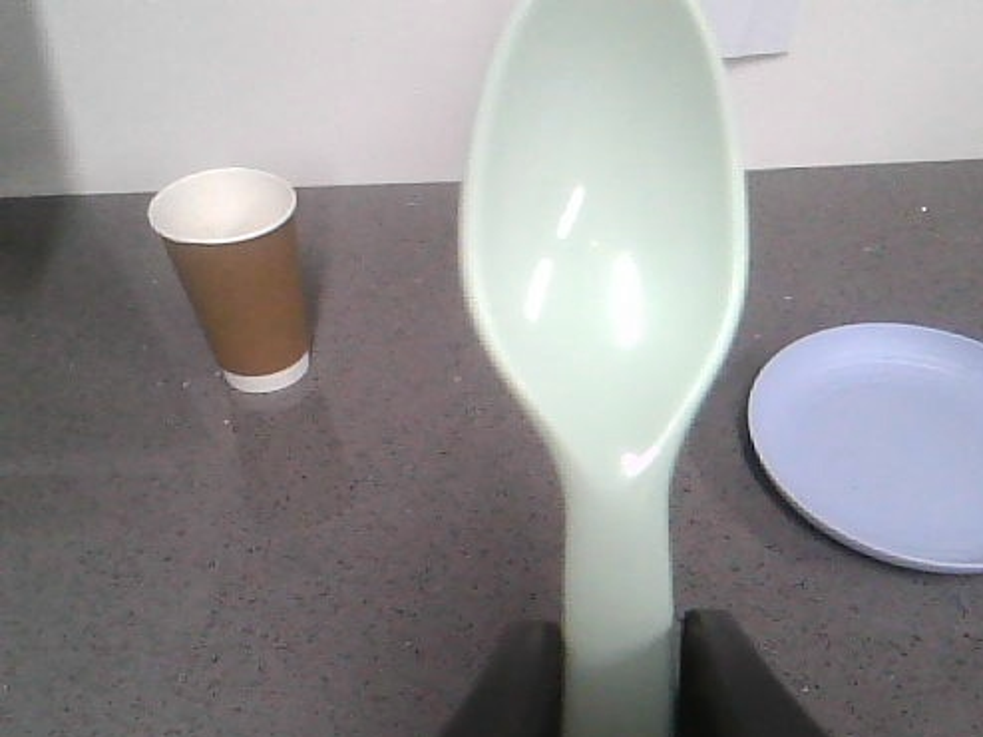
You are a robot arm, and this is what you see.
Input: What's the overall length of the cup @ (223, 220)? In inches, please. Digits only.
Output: 5.8
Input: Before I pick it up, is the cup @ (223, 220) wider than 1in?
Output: yes
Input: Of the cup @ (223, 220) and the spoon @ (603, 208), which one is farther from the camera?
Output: cup
